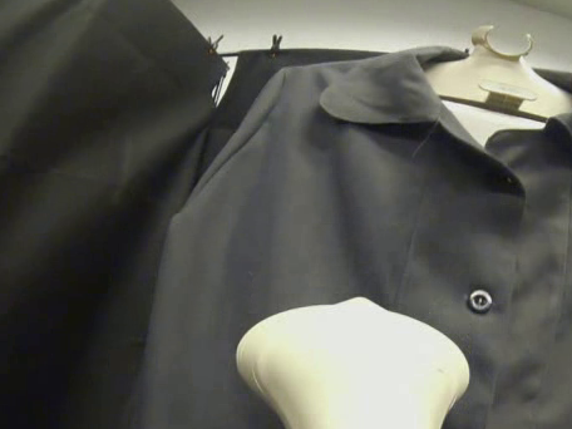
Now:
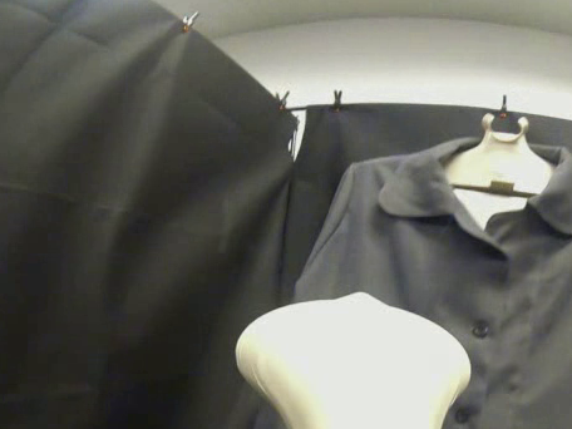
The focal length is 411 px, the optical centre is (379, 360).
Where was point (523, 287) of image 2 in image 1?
[545, 238]
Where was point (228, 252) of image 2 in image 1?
[123, 206]
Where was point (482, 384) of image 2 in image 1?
[485, 386]
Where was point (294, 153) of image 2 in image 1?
[217, 99]
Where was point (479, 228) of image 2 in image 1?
[479, 145]
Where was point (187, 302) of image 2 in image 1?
[68, 267]
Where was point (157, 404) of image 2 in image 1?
[33, 396]
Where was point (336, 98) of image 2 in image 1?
[275, 43]
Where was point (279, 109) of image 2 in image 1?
[207, 53]
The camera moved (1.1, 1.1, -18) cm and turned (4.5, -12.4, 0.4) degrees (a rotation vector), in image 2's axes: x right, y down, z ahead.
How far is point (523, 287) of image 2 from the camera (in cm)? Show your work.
In image 1: (545, 238)
Lens distortion: too large to triangulate
Depth ≈ 40.4 cm
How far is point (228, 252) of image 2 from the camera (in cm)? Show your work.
In image 1: (123, 206)
Lens distortion: too large to triangulate
Depth ≈ 104.6 cm
